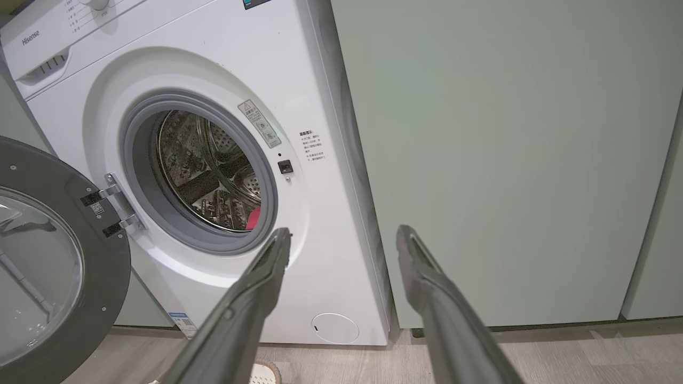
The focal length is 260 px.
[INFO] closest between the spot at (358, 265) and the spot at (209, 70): spot at (209, 70)
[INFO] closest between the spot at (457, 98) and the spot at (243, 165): spot at (457, 98)
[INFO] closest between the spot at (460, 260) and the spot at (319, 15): spot at (319, 15)
